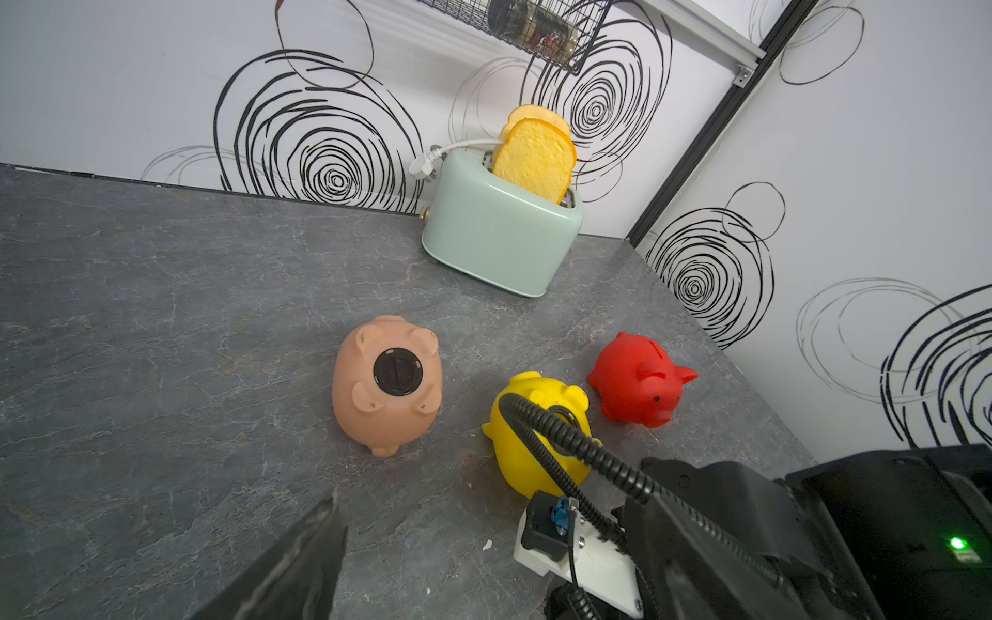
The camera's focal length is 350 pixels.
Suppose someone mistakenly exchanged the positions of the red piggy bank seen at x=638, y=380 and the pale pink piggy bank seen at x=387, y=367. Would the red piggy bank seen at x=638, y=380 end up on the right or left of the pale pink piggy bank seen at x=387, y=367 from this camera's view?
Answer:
Left.
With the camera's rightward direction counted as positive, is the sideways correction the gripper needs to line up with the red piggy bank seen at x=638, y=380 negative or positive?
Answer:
Positive.
